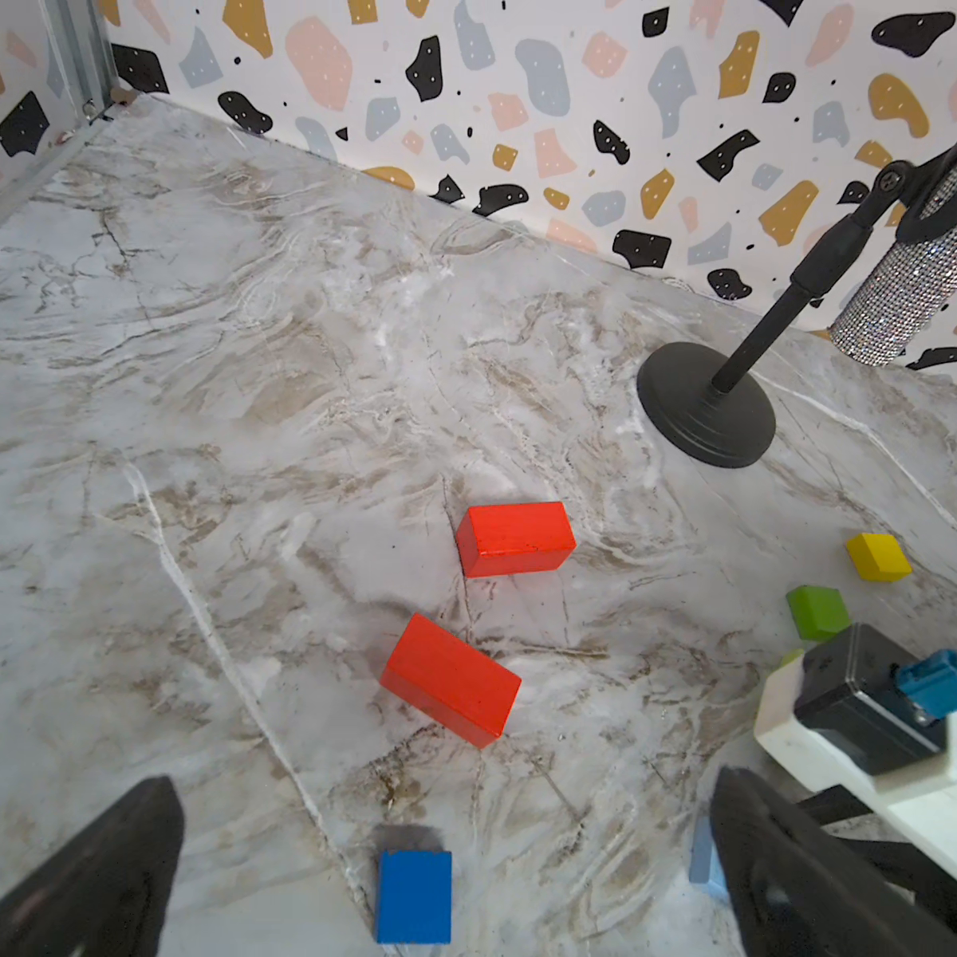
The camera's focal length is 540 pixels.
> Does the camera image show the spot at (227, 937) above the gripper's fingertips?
No
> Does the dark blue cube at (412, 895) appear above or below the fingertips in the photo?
Below
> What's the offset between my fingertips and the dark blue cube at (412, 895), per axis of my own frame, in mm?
Left: 14 mm, then down: 144 mm, then forward: 68 mm
